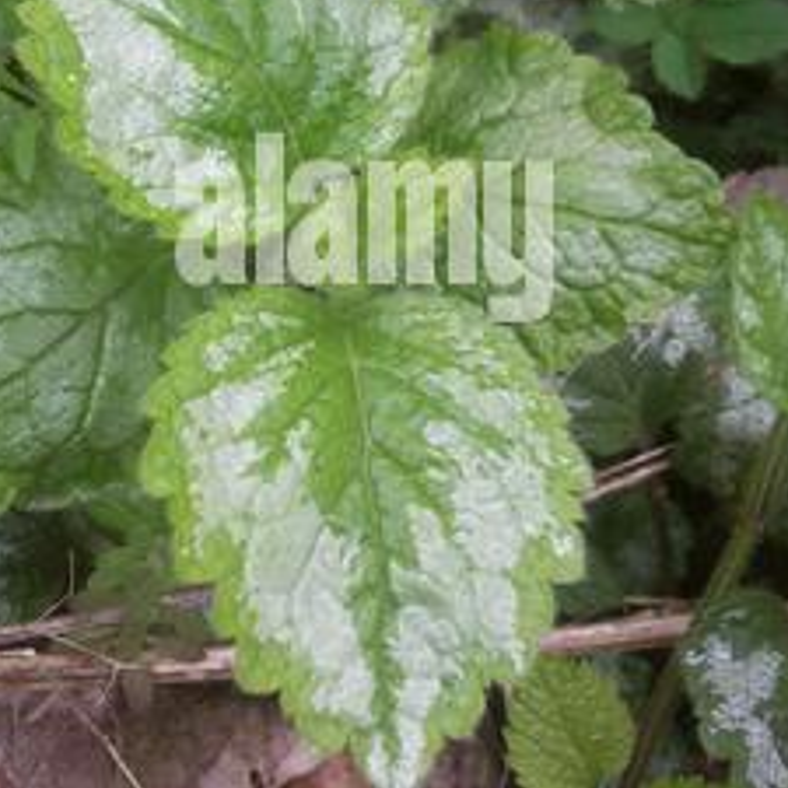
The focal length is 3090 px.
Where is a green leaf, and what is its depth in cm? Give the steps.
Pixel: (369, 509)
Opposite edges: (281, 292), (457, 733)
Size in the image = sqrt((457 - 281)^2 + (733 - 292)^2) = 475 px
True size ≈ 5.5 cm
Depth = focal length * true size / size in the image = 3090 * 5.5 / 475 = 35.8 cm
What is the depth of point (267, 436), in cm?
35.5
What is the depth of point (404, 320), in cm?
37.2
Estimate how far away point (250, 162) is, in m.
0.369
